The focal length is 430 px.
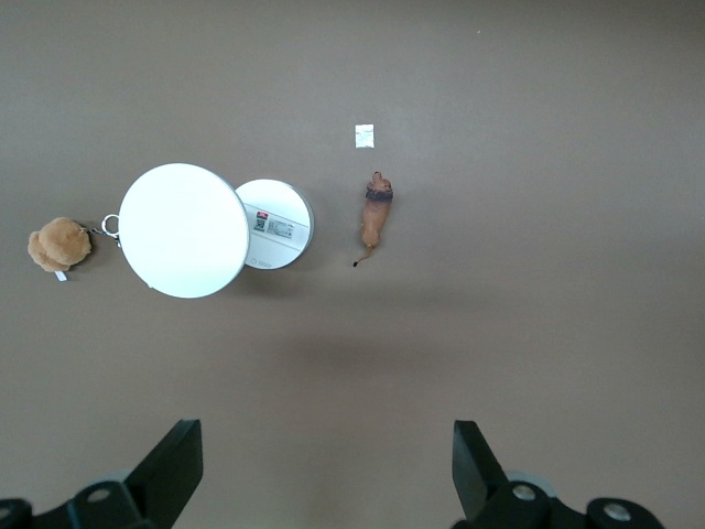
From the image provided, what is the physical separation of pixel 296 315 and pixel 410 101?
1.084 ft

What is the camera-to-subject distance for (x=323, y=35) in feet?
1.796

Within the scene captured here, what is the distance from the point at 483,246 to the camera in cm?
58.7

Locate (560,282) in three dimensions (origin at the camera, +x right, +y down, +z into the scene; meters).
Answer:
(0.284, 0.019, 0.591)

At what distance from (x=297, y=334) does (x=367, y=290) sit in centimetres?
12.0

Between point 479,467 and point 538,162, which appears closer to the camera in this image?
point 479,467

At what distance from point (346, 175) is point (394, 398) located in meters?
0.329

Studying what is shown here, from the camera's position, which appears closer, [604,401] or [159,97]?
[159,97]

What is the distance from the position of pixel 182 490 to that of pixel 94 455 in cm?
67.8

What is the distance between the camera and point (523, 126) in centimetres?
55.7

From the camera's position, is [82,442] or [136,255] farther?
[82,442]

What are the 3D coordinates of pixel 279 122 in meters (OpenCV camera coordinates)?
(-0.102, -0.195, 0.569)

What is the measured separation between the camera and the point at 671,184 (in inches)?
22.15

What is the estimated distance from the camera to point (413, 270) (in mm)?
596

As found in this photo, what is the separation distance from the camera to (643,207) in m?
0.569

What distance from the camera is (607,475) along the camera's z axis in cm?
63.8

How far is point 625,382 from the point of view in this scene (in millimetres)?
612

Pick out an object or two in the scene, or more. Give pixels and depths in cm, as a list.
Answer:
- small white scrap (365,136): 56.7 cm
